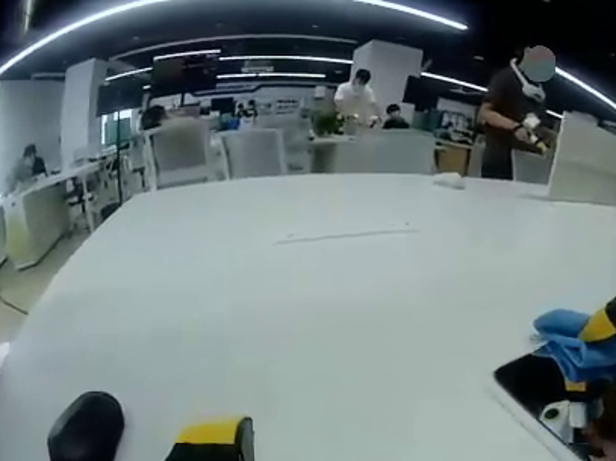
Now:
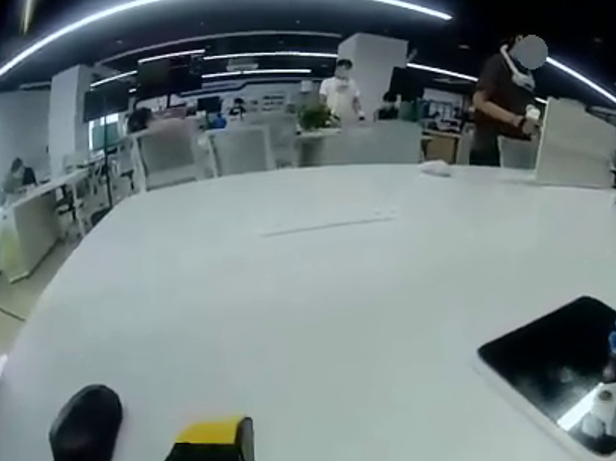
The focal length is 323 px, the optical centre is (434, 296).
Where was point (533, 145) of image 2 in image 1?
[546, 160]
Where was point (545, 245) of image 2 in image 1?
[558, 263]
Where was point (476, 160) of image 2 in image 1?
[488, 173]
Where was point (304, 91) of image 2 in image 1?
[319, 96]
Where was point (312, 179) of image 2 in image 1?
[324, 186]
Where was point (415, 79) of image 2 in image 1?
[429, 88]
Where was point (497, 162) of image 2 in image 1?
[509, 176]
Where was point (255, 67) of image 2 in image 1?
[270, 70]
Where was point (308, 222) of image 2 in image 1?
[319, 231]
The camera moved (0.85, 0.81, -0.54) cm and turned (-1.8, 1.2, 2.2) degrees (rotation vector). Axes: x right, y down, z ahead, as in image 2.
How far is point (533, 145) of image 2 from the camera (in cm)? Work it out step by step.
In image 1: (546, 160)
Lens distortion: too large to triangulate
Estimated depth ≈ 155.0 cm
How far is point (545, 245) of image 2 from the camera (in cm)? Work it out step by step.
In image 1: (558, 263)
Lens distortion: too large to triangulate
Estimated depth ≈ 62.7 cm
